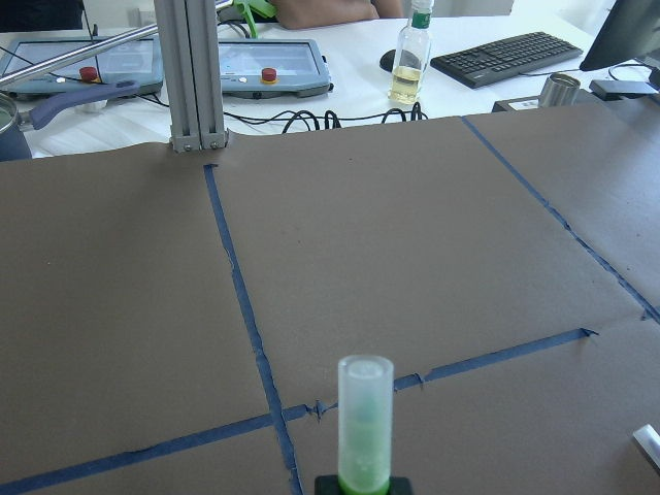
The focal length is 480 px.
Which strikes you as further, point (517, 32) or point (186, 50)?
point (517, 32)

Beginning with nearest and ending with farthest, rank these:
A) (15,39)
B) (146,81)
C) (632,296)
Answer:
(632,296) < (146,81) < (15,39)

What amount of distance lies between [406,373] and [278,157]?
0.34m

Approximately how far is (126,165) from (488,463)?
1.656 feet

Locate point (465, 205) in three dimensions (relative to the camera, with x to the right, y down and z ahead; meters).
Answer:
(0.167, -0.055, 0.592)

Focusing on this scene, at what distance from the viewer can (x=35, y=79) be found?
0.84m

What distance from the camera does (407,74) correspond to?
0.95m

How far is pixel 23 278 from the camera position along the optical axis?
17.67 inches

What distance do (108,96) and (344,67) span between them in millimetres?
538

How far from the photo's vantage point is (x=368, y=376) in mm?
138

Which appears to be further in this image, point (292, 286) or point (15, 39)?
point (15, 39)

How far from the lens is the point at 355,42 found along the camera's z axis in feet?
3.88

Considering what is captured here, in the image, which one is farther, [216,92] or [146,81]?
[146,81]

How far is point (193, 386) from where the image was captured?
15.27 inches

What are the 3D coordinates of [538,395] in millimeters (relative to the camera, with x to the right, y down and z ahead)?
(178, 125, 411)

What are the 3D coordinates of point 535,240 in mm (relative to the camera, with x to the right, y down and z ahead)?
(238, -11, 556)

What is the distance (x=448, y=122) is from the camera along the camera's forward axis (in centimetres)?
73.8

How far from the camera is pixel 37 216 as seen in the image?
509 millimetres

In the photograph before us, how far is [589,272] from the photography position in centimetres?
52.5

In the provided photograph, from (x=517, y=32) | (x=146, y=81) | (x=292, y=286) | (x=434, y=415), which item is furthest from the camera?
(x=517, y=32)

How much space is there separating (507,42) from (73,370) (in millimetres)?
1221

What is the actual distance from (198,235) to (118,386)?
18.2 centimetres

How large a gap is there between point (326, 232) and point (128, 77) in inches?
22.67
